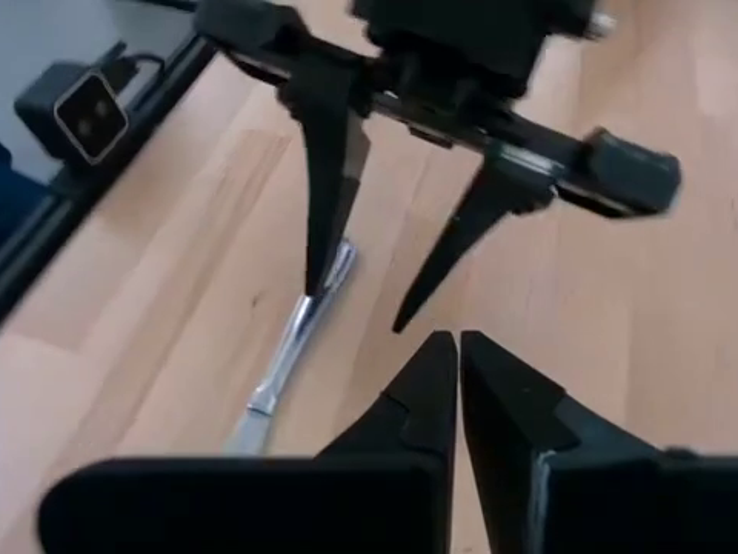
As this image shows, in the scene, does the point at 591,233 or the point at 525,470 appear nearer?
the point at 525,470

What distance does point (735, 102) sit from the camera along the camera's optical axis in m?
0.369

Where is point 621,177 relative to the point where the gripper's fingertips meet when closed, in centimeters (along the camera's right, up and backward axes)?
(6.6, 5.1, -5.4)

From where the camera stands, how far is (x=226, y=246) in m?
0.303

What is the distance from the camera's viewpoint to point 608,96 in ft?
1.225

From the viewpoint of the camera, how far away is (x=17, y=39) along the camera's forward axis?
1725mm

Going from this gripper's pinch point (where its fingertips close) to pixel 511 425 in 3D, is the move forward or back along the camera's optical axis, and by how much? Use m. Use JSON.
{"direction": "back", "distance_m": 0.038}

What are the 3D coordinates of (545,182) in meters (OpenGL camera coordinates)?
(0.062, 0.033, -0.171)

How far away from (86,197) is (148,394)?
137 mm

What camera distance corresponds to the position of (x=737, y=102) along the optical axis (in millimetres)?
370

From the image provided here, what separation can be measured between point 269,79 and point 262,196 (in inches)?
4.77

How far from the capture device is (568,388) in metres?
0.253

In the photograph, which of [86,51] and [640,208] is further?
[86,51]

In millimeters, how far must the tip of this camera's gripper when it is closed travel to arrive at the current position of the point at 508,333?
172

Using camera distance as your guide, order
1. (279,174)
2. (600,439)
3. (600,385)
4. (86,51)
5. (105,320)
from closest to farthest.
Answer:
(600,439)
(600,385)
(105,320)
(279,174)
(86,51)

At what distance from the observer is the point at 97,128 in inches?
12.40

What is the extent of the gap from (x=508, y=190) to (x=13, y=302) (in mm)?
269

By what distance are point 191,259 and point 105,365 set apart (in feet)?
0.236

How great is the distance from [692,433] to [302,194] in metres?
0.257

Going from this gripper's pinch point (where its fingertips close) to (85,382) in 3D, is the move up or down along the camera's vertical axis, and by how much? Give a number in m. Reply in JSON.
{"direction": "down", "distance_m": 0.035}

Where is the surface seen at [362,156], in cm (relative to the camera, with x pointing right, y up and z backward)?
(-0.2, 4.8, -20.2)

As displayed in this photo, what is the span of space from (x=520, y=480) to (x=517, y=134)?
0.464 feet

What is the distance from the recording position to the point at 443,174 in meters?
0.332

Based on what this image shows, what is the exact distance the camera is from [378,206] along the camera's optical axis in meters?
0.318

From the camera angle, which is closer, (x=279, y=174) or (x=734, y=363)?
(x=734, y=363)

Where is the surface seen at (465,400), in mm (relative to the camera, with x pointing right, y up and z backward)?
(19, -24, -98)

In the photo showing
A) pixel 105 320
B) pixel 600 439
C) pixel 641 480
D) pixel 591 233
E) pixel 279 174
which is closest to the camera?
pixel 641 480
